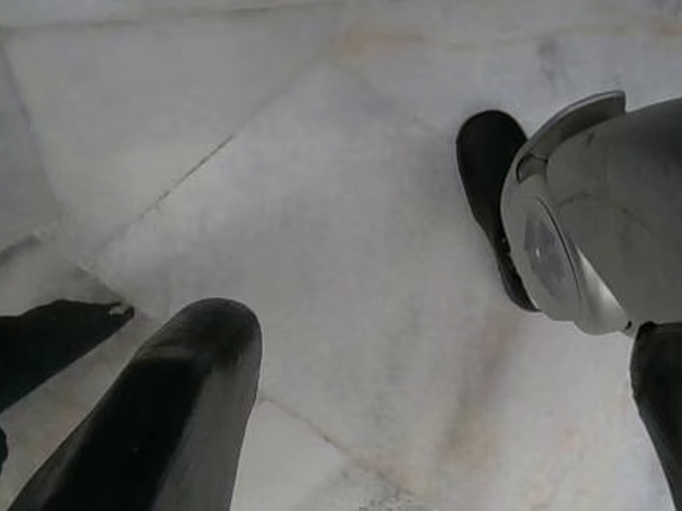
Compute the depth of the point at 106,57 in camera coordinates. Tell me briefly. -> From the lens, the point at 106,57 is about 24.9 in away.
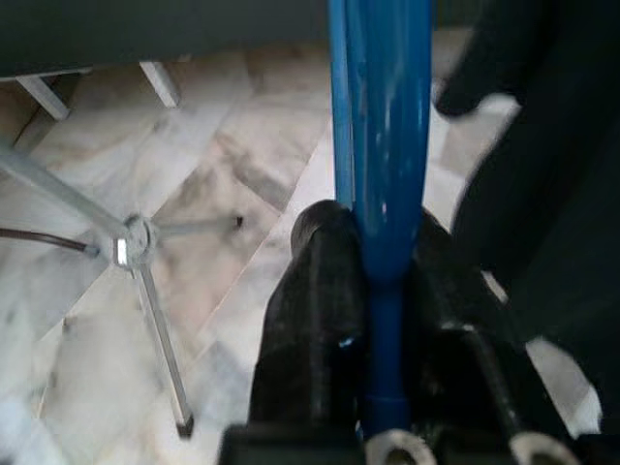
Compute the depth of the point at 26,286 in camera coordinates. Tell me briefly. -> From the lens, the point at 26,286 is about 35.8 in away.
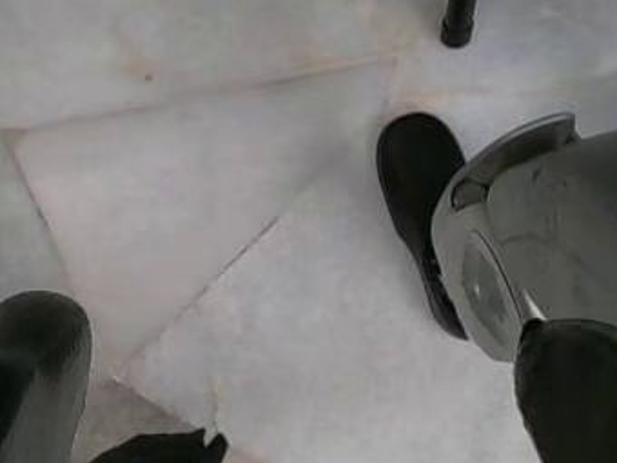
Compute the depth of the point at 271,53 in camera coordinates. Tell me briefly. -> From the lens, the point at 271,53 is about 24.5 in away.
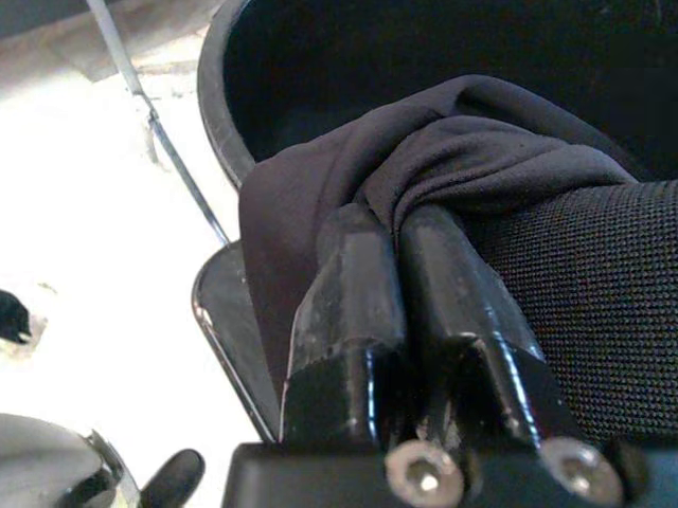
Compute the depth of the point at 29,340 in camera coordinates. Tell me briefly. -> From the lens, the point at 29,340 is about 30.6 in away.
